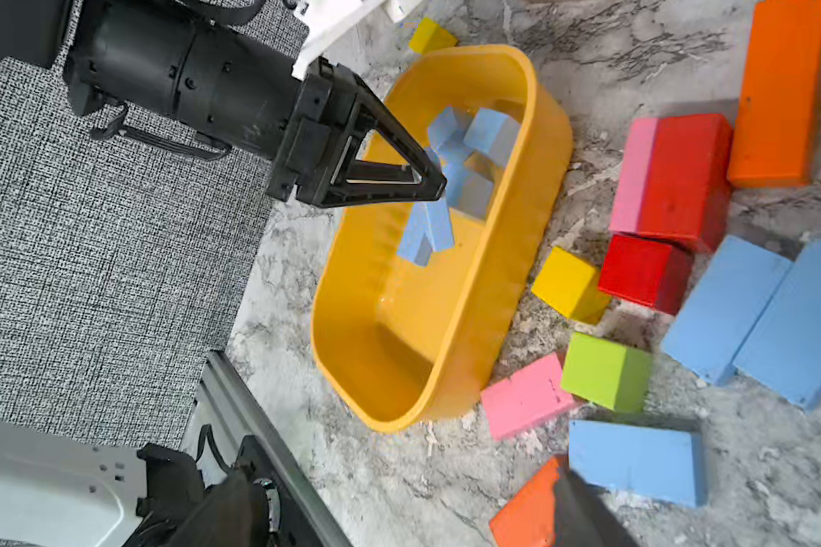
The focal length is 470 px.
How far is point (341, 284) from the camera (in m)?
0.410
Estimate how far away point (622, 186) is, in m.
0.259
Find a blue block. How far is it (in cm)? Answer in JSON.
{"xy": [730, 296], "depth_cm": 21.9}
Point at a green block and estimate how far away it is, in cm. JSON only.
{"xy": [608, 369], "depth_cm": 23.8}
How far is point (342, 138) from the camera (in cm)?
25.4
